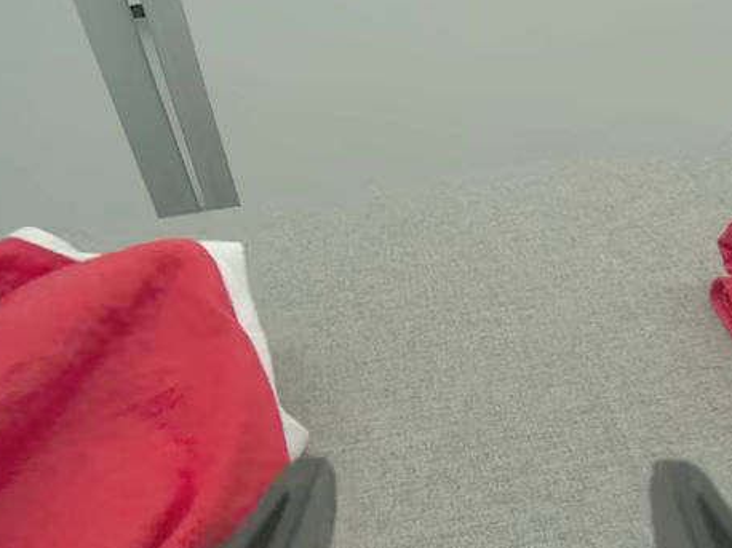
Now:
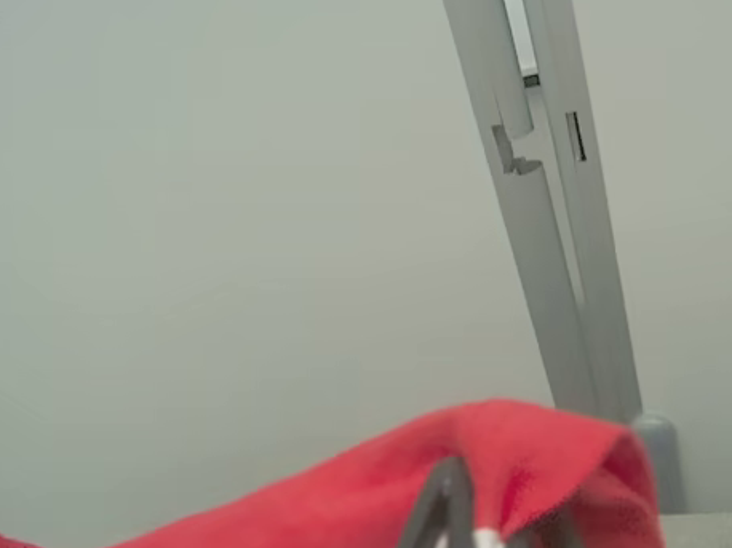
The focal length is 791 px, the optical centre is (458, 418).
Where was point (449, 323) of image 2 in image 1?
[33, 118]
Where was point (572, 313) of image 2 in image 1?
[158, 102]
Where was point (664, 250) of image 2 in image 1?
[233, 31]
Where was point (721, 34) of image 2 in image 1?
out of view
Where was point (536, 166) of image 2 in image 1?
out of view
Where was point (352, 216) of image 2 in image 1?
out of view
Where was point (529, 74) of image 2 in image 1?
out of view
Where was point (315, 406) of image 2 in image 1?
out of view
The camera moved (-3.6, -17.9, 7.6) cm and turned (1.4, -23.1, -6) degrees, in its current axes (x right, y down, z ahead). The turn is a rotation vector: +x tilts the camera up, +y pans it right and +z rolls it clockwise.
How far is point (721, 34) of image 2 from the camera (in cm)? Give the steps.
In image 1: out of view, so can't triangulate
Depth ≈ 48.8 cm
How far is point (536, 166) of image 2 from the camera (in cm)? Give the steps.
In image 1: out of view, so can't triangulate
Depth ≈ 57.4 cm
